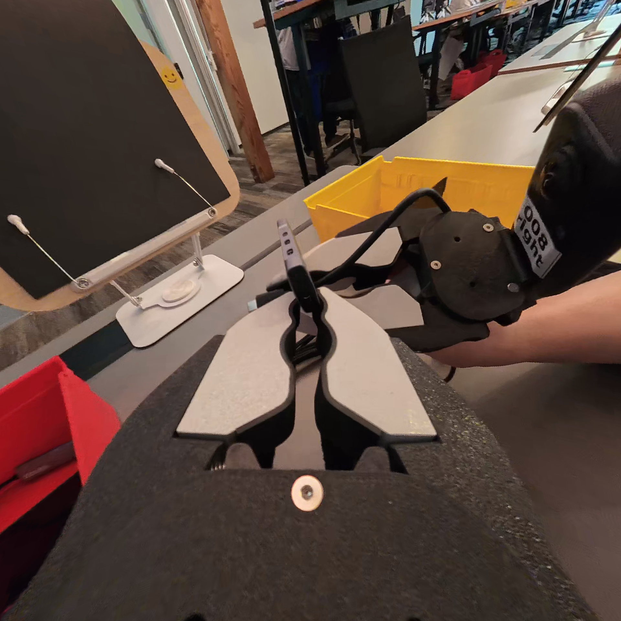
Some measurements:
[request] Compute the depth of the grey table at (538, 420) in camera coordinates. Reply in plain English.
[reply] The grey table at (538, 420) has a depth from the camera of 24.2 centimetres.
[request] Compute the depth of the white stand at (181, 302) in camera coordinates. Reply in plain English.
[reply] The white stand at (181, 302) has a depth from the camera of 47.7 centimetres.
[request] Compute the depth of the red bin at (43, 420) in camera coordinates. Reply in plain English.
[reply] The red bin at (43, 420) has a depth from the camera of 30.3 centimetres.
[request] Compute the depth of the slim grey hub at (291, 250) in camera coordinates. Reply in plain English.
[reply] The slim grey hub at (291, 250) has a depth from the camera of 11.5 centimetres.
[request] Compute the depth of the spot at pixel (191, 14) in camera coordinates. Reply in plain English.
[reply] The spot at pixel (191, 14) has a depth from the camera of 333.9 centimetres.
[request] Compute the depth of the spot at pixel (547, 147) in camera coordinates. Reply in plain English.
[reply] The spot at pixel (547, 147) has a depth from the camera of 10.5 centimetres.
